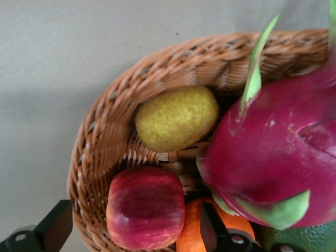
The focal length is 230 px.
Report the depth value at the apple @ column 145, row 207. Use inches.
about 6.7 in
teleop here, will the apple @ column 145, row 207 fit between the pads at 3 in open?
yes
